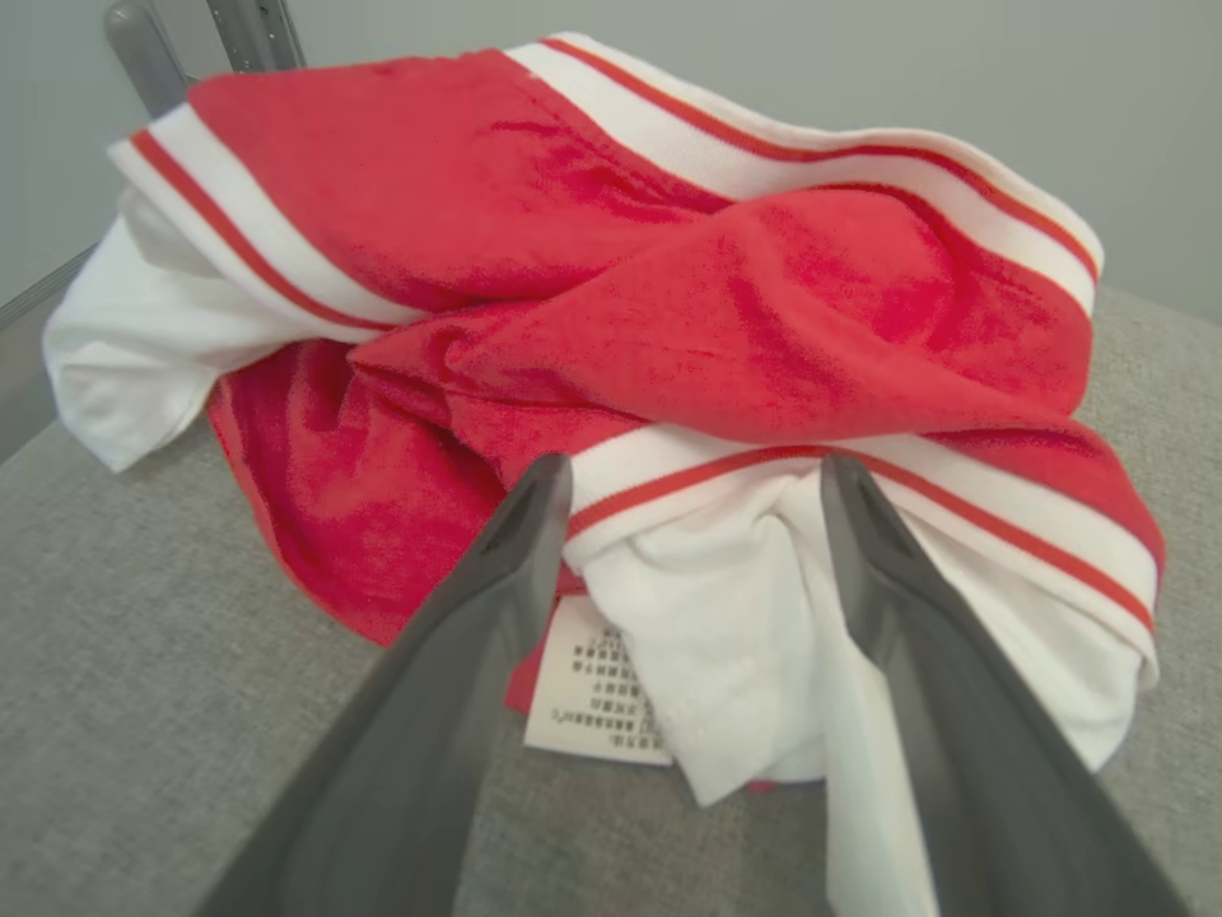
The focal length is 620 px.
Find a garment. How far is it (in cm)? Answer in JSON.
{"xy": [488, 259], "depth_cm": 11.2}
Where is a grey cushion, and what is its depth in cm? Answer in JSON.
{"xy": [108, 673], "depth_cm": 11.8}
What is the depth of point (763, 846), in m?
0.107
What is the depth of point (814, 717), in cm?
10.2
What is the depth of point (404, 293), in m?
0.111
